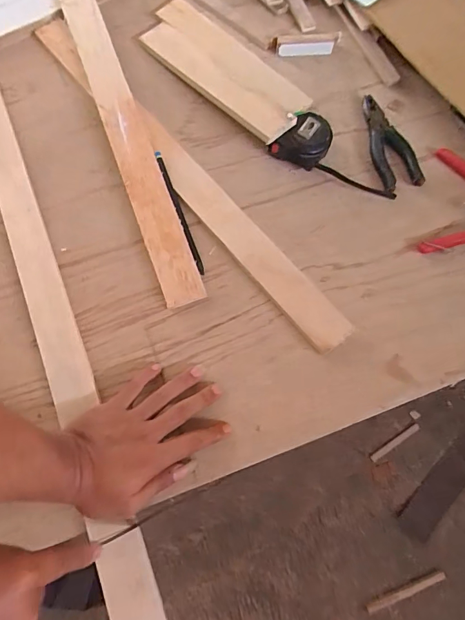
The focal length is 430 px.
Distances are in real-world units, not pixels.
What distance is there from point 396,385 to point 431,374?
0.04 meters

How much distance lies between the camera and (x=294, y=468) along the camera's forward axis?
3.984 feet

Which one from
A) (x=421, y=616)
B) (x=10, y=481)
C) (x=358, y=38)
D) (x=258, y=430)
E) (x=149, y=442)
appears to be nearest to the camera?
(x=10, y=481)

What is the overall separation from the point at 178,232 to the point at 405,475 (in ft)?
3.21

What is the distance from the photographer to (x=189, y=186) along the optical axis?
0.54 metres

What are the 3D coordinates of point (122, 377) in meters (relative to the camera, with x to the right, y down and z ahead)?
(-0.122, 0.075, 0.476)

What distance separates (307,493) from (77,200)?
991mm

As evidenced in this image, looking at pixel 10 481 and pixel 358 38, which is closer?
pixel 10 481

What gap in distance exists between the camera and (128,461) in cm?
40.3

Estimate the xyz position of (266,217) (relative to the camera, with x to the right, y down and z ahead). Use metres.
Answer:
(0.043, -0.117, 0.540)

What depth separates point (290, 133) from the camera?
1.765ft

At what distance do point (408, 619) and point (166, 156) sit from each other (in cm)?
127.1

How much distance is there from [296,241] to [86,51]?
37.6 cm

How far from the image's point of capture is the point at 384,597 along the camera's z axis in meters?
1.09

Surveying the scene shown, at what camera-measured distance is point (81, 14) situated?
596mm

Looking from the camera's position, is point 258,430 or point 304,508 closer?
point 258,430

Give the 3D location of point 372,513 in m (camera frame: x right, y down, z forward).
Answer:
(0.373, 0.544, 1.142)

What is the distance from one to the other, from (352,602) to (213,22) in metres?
1.31

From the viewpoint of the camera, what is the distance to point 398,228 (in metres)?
0.54

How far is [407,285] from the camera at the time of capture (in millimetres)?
521

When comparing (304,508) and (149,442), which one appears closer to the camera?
(149,442)

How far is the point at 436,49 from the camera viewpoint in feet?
1.94

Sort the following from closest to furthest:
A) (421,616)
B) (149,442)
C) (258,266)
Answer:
(149,442) < (258,266) < (421,616)
